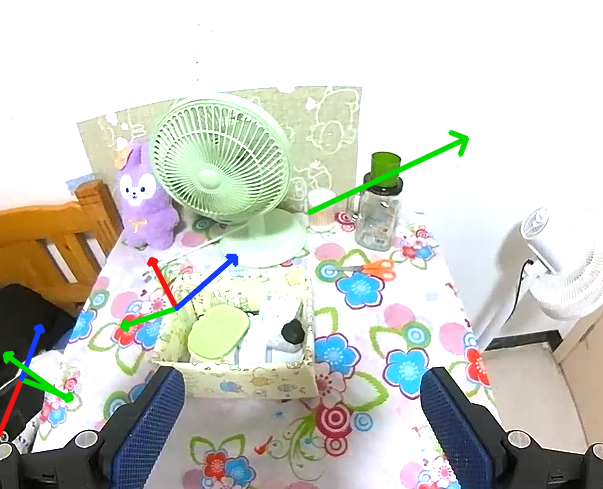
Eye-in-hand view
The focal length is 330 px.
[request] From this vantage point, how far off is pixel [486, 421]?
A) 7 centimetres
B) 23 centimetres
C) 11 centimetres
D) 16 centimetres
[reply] A
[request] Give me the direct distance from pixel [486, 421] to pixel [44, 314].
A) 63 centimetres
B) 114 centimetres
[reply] B
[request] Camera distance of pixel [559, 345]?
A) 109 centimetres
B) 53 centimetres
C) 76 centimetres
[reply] A
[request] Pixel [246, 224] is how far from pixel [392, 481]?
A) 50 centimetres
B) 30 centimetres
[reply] A
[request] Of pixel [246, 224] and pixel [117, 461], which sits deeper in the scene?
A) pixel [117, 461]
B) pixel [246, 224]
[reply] B
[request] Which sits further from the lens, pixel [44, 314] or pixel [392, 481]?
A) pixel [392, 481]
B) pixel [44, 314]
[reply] B
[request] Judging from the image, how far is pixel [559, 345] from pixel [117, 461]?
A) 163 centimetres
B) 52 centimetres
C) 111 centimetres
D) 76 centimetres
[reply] A
